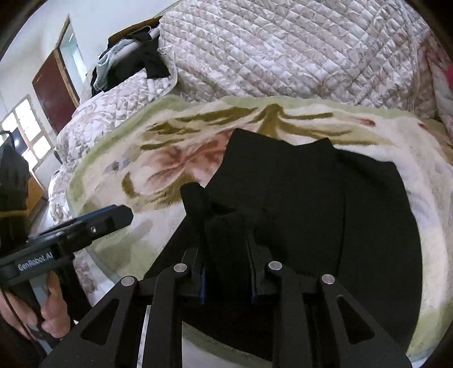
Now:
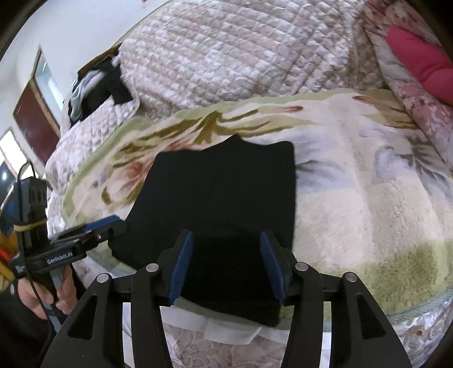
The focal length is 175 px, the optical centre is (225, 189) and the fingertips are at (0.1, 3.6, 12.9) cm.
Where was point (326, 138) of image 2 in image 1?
[409, 165]
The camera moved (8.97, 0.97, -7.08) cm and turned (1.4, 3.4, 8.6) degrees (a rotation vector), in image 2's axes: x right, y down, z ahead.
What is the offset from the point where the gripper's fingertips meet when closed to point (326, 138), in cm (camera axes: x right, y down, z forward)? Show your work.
Same point in image 1: (409, 165)
Lens distortion: too large to triangulate
Depth ≈ 22.2 cm
Right of the camera ≈ 15.1 cm
Down from the camera ≈ -7.7 cm
From the fingertips = (right, down, depth) - fingertips = (15.1, -7.7, 22.2) - (0.1, 3.6, 12.9) = (15.0, -11.3, 9.3) cm
Between the fingers? no
